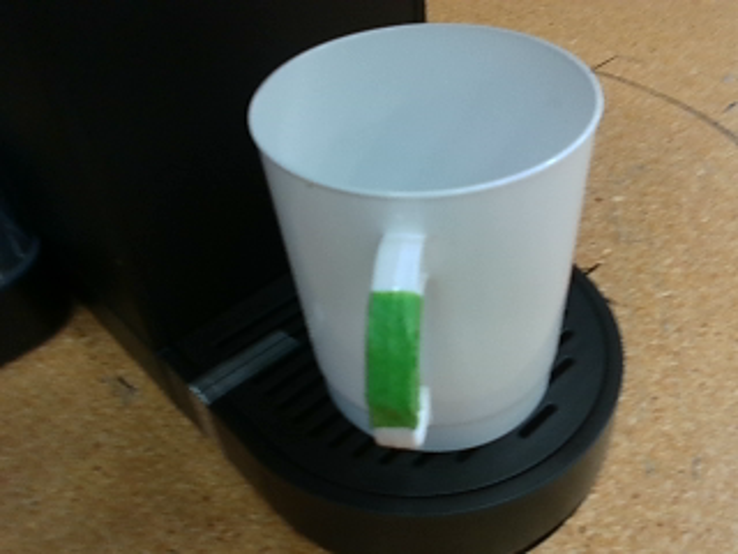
Is the gap between the camera and point <284, 333> smaller than 0.1 m? Yes or no? No.
What's nearer the camera in this picture, point <296, 257> or point <695, 107>? Reply in plain English. Point <296, 257> is the nearer one.
How do point <169, 324> and point <480, 40> compare, which is closer to the camera? Reply in plain English. Pretty sure it's point <480, 40>.
Which sits closer to the camera, point <81, 455> or point <446, 114>, in this frame? Reply in plain English. Point <446, 114> is in front.
